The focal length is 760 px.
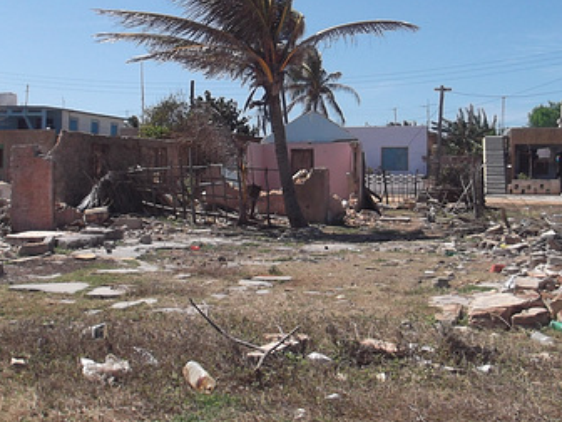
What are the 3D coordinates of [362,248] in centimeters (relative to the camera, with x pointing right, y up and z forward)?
(141, -65, 1360)

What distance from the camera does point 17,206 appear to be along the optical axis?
13.1m

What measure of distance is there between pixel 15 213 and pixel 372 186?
65.0 feet

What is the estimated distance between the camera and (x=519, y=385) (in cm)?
466

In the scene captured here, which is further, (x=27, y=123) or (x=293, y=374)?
(x=27, y=123)

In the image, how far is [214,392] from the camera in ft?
15.0

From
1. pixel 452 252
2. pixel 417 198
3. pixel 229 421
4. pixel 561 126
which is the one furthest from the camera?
pixel 561 126

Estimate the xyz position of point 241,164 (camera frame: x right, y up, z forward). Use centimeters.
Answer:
(-91, 106, 1745)

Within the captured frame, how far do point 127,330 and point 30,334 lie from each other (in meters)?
0.74

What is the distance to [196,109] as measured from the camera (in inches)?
1525

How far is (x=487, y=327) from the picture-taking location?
645 centimetres

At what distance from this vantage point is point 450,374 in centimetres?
490

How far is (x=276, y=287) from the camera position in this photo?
8859 mm

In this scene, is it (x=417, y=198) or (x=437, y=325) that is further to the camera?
(x=417, y=198)

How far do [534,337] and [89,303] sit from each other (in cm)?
410

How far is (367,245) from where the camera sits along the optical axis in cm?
1423

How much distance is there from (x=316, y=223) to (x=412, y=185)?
1509 centimetres

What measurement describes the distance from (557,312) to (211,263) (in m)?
5.28

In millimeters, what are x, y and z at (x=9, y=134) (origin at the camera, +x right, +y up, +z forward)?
(-12895, 3594, 35239)

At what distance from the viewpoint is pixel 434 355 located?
17.4 feet

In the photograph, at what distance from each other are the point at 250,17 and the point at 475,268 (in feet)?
27.3

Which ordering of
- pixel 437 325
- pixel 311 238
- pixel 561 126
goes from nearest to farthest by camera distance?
pixel 437 325 < pixel 311 238 < pixel 561 126

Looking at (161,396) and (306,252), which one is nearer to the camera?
(161,396)
